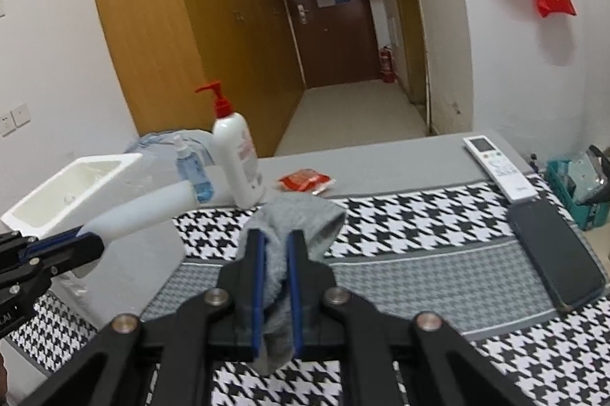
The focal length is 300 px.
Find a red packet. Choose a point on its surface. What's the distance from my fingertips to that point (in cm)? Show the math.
Where the fingertips would meet: at (277, 244), depth ~ 12.9 cm
Red packet: at (305, 181), depth ~ 45.6 cm
Forward = object depth - fingertip depth = 45.6 - 12.9 = 32.7 cm
Right of the fingertips ~ 4.5 cm
Down from the fingertips ~ -0.6 cm
Total distance = sqrt(forward**2 + right**2 + down**2) = sqrt(32.7**2 + 4.5**2 + (-0.6)**2) = 33.0 cm
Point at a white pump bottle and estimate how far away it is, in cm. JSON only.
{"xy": [238, 161], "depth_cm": 43.7}
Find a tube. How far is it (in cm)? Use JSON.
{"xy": [142, 213], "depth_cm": 17.2}
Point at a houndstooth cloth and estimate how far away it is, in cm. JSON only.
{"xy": [422, 254], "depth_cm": 30.0}
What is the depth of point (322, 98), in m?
3.487
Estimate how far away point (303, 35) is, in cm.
363.6
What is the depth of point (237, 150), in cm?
43.2
